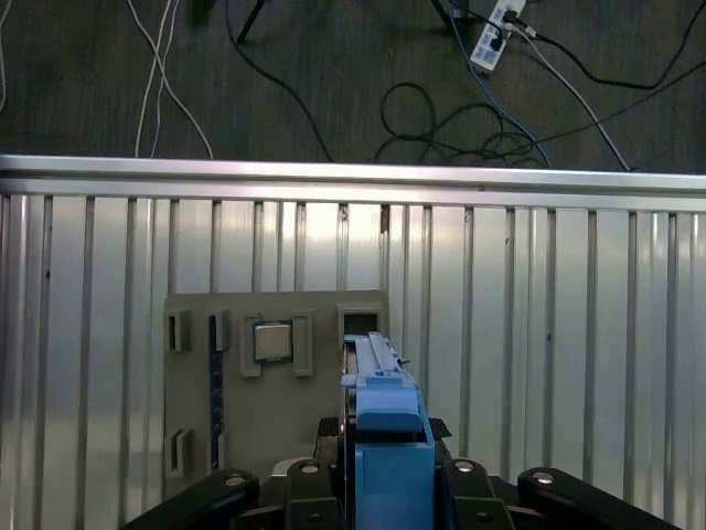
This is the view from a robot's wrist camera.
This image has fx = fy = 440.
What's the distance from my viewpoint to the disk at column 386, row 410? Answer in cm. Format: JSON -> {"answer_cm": 11.9}
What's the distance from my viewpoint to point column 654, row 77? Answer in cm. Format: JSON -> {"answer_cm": 129.7}
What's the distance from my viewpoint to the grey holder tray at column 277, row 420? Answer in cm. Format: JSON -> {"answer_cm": 40.3}
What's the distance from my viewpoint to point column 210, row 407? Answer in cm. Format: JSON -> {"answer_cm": 37.8}
